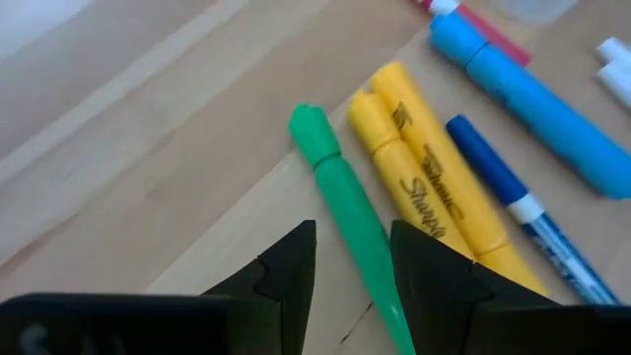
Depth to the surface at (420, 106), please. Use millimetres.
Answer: The distance from the camera to the surface at (420, 106) is 145 mm.
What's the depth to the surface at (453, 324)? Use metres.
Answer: From where the picture was taken, the surface at (453, 324) is about 0.064 m away.
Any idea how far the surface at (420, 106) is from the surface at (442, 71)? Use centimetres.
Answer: The distance from the surface at (420, 106) to the surface at (442, 71) is 3.9 cm.
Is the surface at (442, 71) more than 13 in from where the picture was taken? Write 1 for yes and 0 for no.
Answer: 0
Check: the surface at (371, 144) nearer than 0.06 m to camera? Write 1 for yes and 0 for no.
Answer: 0
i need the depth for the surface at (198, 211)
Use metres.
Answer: The surface at (198, 211) appears at a camera distance of 0.145 m.
